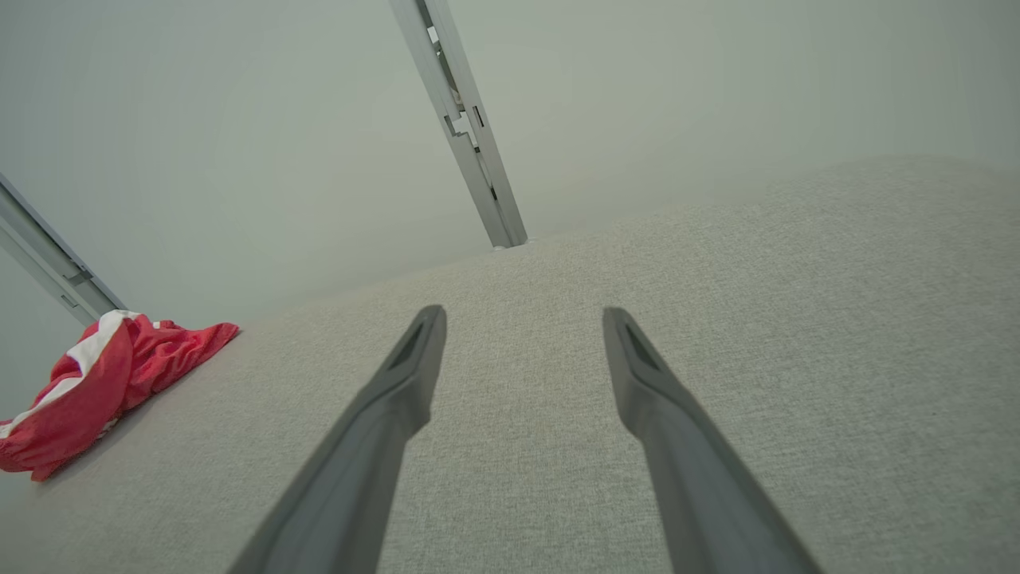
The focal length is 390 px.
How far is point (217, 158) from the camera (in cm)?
75.5
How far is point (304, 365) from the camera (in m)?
0.39
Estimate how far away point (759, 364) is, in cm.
22.5
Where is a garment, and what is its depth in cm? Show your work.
Position in the image: (132, 355)
Endpoints: (78, 342), (127, 409)
Size in pixels = sqrt((127 - 78)^2 + (409 - 342)^2) = 83 px
Real size ≈ 9.2 cm
Depth = focal length * real size / size in pixels = 390 * 9.2 / 83 = 43.2 cm
